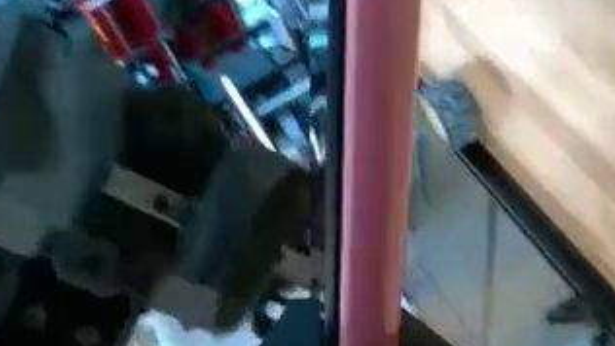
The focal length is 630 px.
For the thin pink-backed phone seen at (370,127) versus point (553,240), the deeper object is point (553,240).
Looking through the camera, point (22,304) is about 20.0 centimetres away.
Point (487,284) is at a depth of 398.1 centimetres.
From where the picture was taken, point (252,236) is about 18.5 centimetres away.
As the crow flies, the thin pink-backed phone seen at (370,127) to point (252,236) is 11.9 centimetres.
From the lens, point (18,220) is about 17.0 centimetres away.
